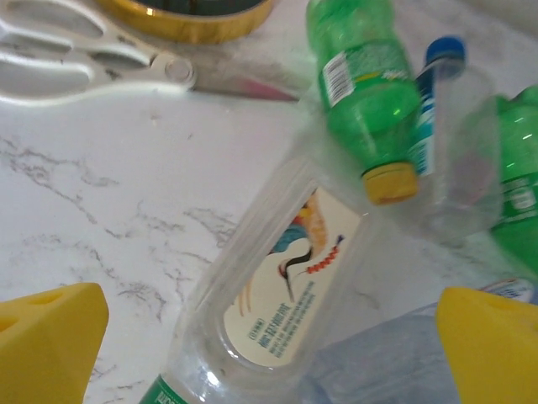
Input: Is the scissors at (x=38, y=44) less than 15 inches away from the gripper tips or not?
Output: Yes.
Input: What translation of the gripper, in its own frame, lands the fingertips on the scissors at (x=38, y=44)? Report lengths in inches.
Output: Left: 5.6 inches, up: 2.3 inches and forward: 5.8 inches.
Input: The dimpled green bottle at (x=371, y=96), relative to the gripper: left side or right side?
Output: Right.
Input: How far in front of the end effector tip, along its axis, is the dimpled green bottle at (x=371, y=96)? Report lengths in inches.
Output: 5.2 inches.
